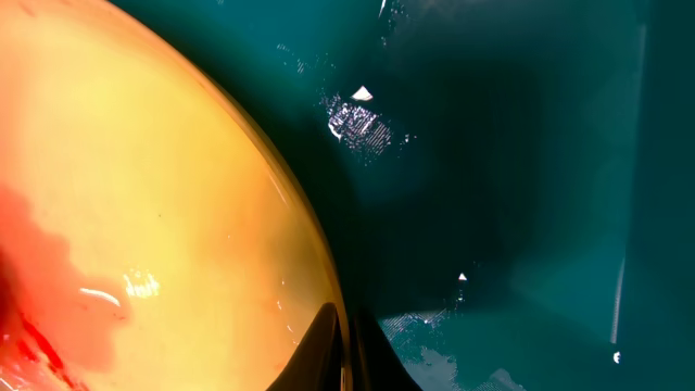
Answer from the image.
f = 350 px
(1) I'd like to know the distance between the spot at (529, 328) and the turquoise tray floor seen at (510, 163).
Options: 4.6 centimetres | 2.3 centimetres
Solution: 4.6 centimetres
(2) Determine whether the plate seen at (141, 196) is located at a distance greater than 20 centimetres from the camera.
Options: No | Yes
Solution: No
(3) What's the depth to the turquoise tray floor seen at (510, 163)?
Options: 8.0 centimetres | 15.7 centimetres
Solution: 8.0 centimetres
